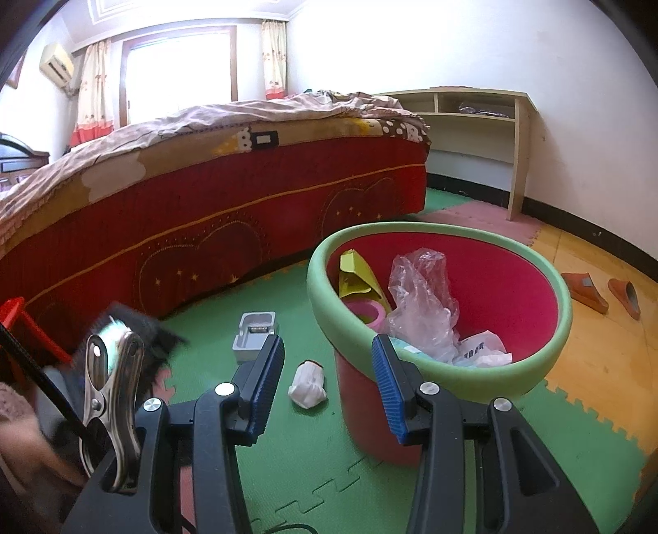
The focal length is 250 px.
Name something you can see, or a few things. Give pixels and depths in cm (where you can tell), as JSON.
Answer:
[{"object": "bed", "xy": [205, 205], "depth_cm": 55.2}, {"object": "bin", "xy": [546, 369]}, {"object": "plastic bag", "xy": [423, 303], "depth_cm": 27.9}, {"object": "white wad", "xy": [308, 384], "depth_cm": 36.4}]

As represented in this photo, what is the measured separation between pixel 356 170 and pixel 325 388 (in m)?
0.678

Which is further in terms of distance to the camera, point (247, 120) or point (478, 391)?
point (247, 120)

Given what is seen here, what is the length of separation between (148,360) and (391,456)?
11.05 inches

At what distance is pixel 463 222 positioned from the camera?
1121 millimetres

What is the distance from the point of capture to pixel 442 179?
1.790m

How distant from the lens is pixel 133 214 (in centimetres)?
44.4

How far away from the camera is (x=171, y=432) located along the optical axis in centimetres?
6.1

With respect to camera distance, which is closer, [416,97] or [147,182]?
[147,182]

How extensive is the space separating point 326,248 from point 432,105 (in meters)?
1.825

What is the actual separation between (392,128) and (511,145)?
1047 mm

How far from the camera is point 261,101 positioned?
578 mm

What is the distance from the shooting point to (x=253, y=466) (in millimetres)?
271

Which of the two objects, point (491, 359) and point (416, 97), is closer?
point (491, 359)

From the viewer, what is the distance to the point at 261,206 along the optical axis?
25.50 inches

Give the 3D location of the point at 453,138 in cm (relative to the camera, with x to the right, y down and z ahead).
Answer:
(91.3, -101.2, 149.9)

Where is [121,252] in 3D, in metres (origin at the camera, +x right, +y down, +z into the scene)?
(-0.495, -0.055, 0.449)

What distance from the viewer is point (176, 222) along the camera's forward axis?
520 mm
